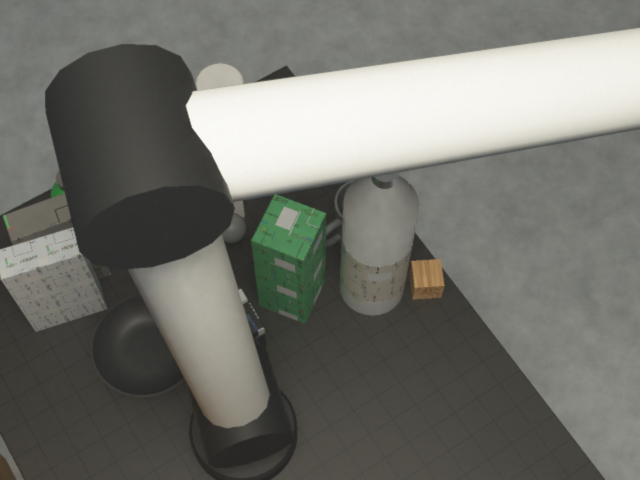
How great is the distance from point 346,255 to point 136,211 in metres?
0.656

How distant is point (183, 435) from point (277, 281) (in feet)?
0.759

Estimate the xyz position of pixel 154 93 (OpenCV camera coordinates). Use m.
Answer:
(-0.105, -0.093, 0.658)

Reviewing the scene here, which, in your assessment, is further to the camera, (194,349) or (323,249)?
(323,249)

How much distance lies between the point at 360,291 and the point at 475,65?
2.054ft

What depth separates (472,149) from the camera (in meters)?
0.743

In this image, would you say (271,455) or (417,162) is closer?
(417,162)

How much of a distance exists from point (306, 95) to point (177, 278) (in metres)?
0.178

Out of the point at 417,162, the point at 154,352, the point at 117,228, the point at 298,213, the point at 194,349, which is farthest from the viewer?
the point at 154,352

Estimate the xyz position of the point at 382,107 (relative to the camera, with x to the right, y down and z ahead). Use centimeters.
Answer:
(4.2, -9.0, 70.4)

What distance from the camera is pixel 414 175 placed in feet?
8.170

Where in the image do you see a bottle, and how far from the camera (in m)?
(377, 242), 1.193 m

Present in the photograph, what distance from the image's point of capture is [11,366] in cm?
135.7

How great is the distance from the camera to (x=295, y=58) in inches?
104.00

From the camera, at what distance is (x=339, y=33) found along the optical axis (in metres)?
2.677

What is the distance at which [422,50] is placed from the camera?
2.654 metres

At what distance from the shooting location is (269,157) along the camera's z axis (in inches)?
26.81

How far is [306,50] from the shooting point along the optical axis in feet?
8.704
